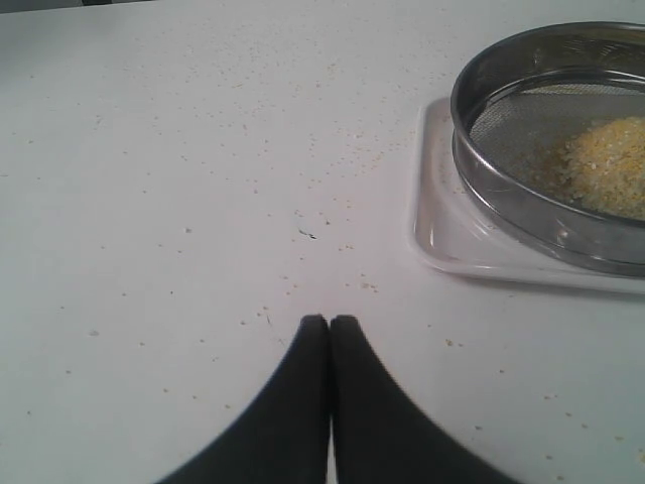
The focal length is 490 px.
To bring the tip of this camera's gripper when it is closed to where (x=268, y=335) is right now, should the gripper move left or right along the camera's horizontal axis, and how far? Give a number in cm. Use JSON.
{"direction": "left", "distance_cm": 3.1}

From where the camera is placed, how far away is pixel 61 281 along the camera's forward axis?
1.055 ft

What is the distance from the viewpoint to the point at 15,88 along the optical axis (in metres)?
0.53

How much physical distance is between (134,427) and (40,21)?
2.038 feet

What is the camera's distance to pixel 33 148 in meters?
0.44

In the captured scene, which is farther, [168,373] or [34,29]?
[34,29]

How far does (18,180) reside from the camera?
0.41 metres

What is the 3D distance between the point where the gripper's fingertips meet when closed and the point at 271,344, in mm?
161

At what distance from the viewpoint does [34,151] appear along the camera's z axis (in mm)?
436

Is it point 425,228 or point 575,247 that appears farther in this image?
point 425,228

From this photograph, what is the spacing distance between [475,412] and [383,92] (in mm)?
301

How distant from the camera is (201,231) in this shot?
13.50 inches

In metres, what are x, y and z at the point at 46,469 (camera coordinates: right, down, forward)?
(-0.130, 0.118, 0.236)

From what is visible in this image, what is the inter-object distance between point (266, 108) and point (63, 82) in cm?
23.8

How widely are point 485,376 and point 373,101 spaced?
270 millimetres

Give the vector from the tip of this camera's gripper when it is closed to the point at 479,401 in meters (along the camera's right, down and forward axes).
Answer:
(0.074, 0.056, 0.121)

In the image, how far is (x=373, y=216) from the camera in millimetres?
339

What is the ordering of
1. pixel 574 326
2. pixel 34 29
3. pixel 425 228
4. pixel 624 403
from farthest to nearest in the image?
pixel 34 29 → pixel 425 228 → pixel 574 326 → pixel 624 403

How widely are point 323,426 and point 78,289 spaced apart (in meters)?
0.28

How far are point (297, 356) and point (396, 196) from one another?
267 mm

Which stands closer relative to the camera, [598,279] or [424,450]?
[424,450]

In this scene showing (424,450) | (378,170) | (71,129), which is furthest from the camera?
(71,129)

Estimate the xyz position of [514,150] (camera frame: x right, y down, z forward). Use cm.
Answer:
(14.2, -5.1, 36.6)

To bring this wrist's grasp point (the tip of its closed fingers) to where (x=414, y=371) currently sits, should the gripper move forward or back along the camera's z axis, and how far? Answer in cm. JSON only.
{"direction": "forward", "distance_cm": 13.5}

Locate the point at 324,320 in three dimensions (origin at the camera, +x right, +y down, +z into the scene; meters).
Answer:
(0.001, 0.057, 0.282)

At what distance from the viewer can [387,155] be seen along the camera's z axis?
0.39 m

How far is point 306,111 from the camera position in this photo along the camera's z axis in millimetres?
442
